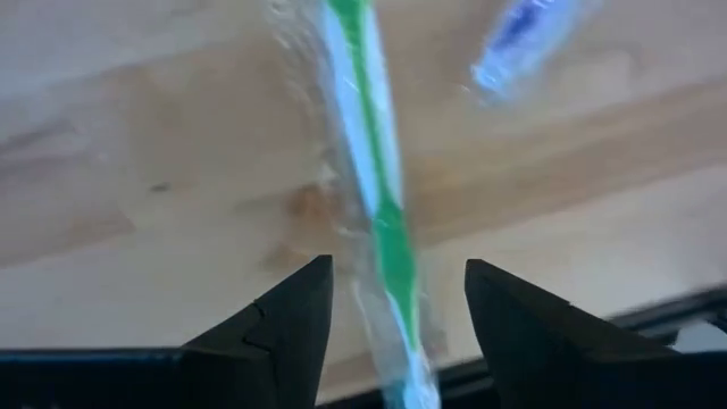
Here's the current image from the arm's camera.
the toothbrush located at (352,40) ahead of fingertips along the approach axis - 0.008 m.
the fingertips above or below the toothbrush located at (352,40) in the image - Below.
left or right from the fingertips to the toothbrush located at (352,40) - Left.
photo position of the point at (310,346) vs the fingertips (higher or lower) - Lower.
